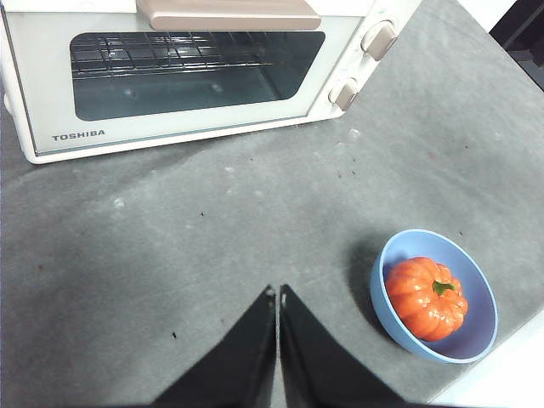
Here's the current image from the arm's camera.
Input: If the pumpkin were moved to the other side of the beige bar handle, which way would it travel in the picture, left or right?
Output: left
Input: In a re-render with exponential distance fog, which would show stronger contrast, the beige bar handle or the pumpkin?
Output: the beige bar handle
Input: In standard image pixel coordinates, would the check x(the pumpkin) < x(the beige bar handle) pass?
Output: no
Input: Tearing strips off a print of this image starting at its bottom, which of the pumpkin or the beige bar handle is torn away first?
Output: the pumpkin
